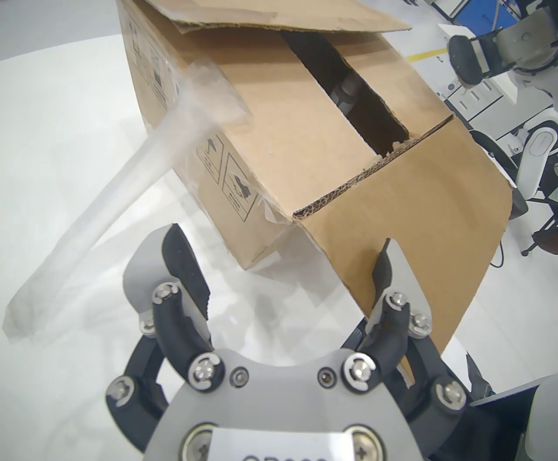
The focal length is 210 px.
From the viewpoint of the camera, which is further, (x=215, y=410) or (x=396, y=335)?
(x=396, y=335)

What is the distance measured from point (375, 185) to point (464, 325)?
5.161 feet

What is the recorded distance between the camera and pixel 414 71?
269 millimetres

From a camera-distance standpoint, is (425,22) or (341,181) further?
(425,22)

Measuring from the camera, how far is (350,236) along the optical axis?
12.6 centimetres

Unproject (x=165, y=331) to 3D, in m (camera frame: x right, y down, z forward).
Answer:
(-0.041, 0.035, 0.070)

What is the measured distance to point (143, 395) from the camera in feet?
0.210

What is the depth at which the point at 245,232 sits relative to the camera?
0.180m

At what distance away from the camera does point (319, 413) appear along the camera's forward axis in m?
0.050

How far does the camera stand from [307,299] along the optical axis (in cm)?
27.6

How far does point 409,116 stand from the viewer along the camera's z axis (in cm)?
22.2

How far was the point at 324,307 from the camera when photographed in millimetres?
281

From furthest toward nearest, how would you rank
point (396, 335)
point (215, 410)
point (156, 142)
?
point (156, 142) > point (396, 335) > point (215, 410)

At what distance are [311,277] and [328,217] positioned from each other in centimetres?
17.8

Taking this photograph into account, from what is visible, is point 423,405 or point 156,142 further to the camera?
point 156,142

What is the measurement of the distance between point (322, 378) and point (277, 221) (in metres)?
0.083

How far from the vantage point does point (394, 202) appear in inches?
5.86

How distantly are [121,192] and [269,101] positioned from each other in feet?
0.383

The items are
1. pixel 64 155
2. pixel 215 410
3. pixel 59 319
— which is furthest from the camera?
pixel 64 155

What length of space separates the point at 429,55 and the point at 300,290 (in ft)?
12.200

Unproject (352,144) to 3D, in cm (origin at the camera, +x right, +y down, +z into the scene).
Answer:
(5.5, -6.9, 16.6)

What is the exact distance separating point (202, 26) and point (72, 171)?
236 millimetres

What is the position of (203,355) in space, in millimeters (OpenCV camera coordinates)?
(-24, 37, 60)
